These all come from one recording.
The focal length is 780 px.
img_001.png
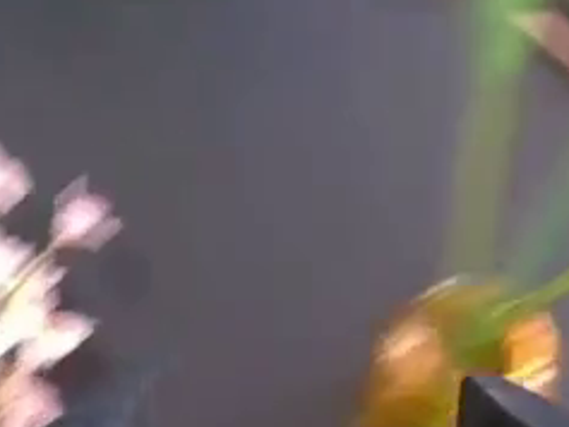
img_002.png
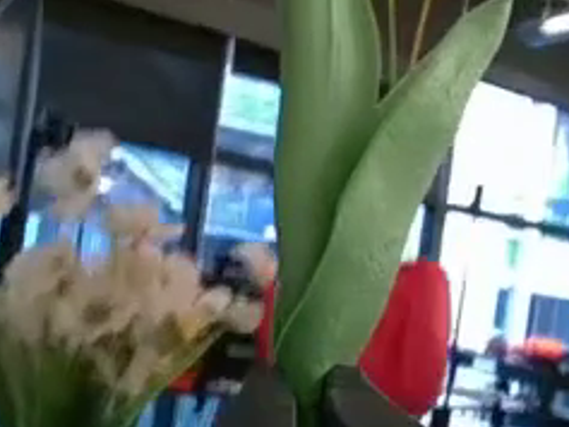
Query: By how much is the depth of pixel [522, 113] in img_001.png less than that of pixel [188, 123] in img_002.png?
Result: 3.379 m
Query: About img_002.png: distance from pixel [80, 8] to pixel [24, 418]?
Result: About 3.357 m
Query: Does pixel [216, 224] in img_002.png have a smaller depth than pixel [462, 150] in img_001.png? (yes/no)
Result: No
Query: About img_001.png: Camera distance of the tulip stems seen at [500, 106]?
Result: About 0.377 m
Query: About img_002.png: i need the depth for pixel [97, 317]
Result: About 0.376 m
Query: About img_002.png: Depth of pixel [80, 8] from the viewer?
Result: About 3.495 m
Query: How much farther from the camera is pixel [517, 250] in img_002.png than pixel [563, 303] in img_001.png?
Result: 4.258 m
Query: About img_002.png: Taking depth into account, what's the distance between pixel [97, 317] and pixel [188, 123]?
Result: About 3.432 m
